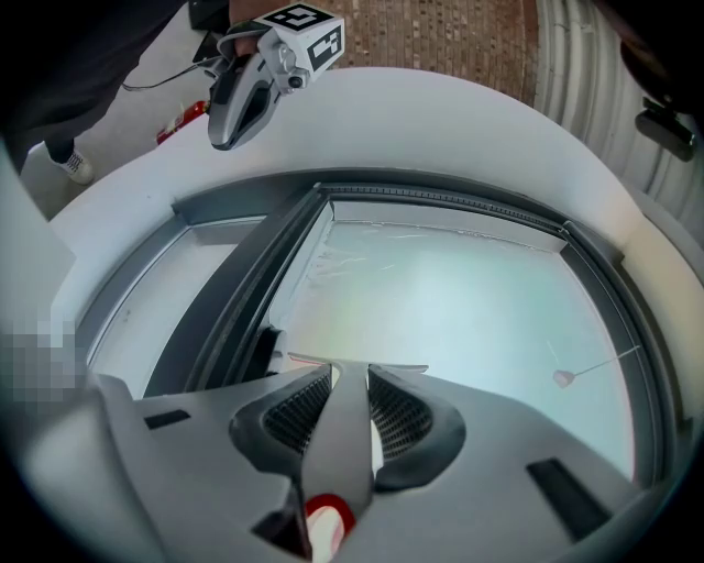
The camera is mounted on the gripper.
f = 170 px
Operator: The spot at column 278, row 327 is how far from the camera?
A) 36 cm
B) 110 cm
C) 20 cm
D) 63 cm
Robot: C) 20 cm
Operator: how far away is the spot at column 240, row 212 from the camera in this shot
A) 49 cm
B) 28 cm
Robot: A) 49 cm
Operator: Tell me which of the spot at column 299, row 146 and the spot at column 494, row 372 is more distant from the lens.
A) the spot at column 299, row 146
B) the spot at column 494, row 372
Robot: A) the spot at column 299, row 146
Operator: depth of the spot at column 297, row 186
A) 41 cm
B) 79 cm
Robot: A) 41 cm
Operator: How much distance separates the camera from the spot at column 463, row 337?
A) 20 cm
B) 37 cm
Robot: A) 20 cm
